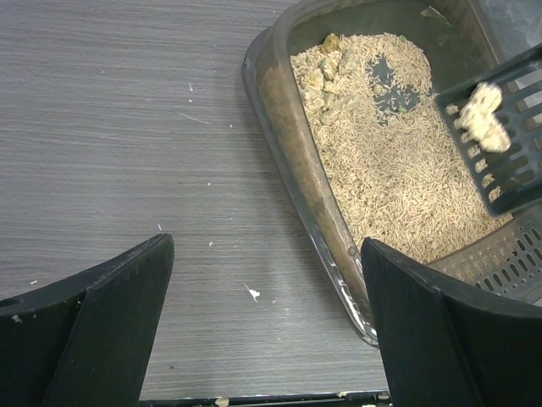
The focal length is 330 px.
The black slotted scoop at pixel (511, 173) appears at a camera distance of 0.231 m.
For the fingers to line up with the black slotted scoop at pixel (511, 173), the hand should shift 0.172 m to the right.
